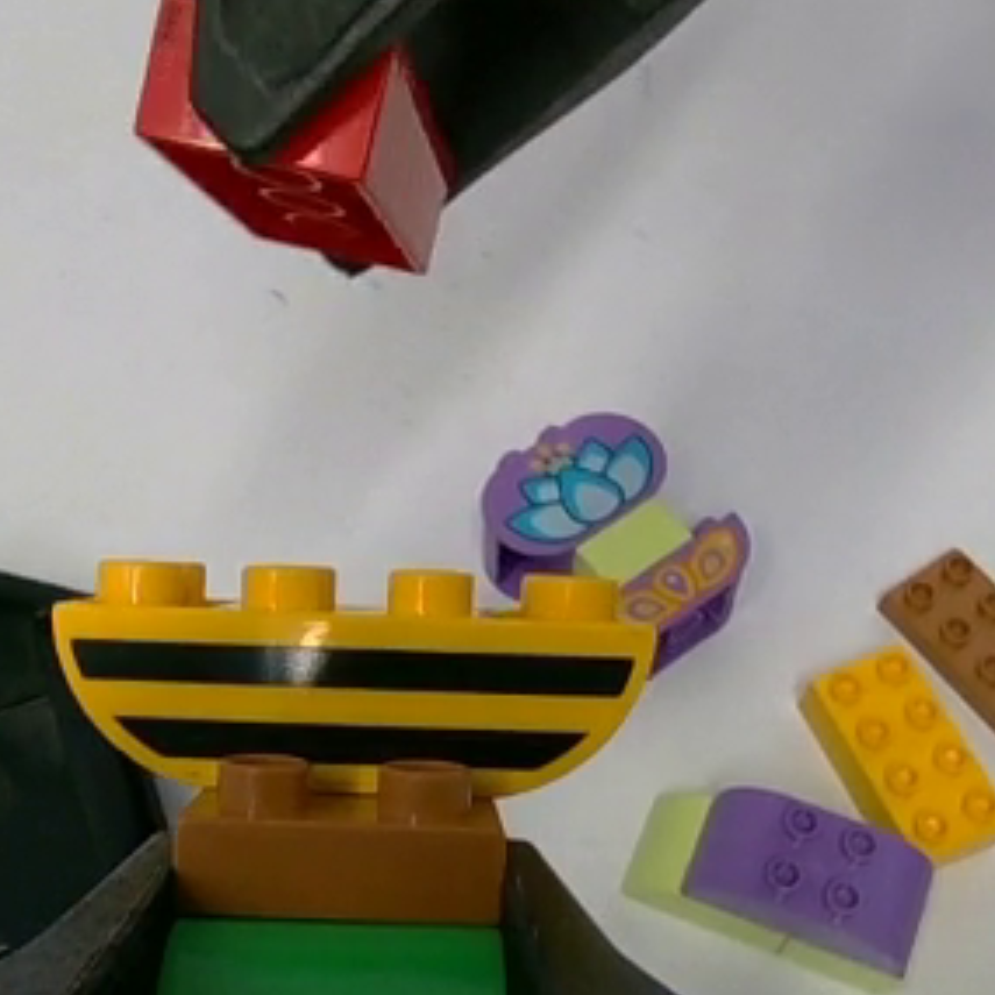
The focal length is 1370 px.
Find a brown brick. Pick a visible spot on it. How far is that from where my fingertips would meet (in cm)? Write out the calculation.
Where the fingertips would meet: pixel (342, 866), depth ≈ 14.9 cm
Brown brick: pixel (413, 850), depth ≈ 12.8 cm
Ahead = object depth - fingertip depth = 12.8 - 14.9 = -2.1 cm
Right of the fingertips ≈ 0.7 cm
Down from the fingertips ≈ -0.4 cm
Distance = sqrt(ahead^2 + right^2 + down^2) = sqrt((-2.1)^2 + 0.7^2 + (-0.4)^2) = 2.2 cm
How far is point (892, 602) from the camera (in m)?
0.430
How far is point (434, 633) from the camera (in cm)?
13.7
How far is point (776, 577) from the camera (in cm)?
44.8
